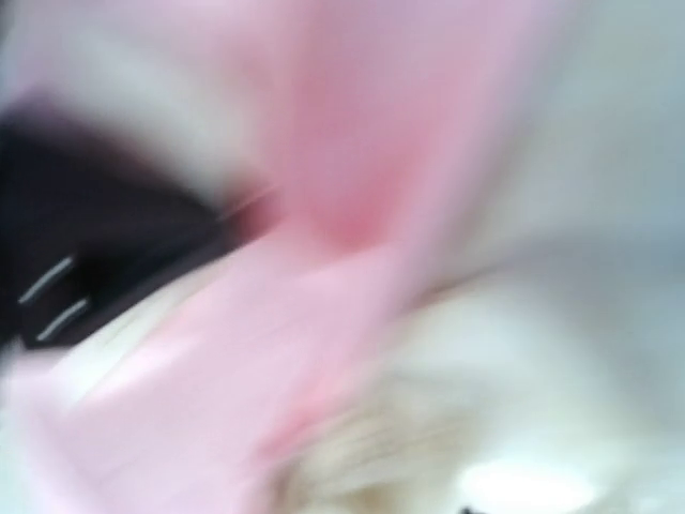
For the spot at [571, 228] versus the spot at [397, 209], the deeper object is the spot at [397, 209].
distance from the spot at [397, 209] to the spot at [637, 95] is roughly 3 inches
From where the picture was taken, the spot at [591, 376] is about 6 inches away.
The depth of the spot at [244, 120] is 7 inches.
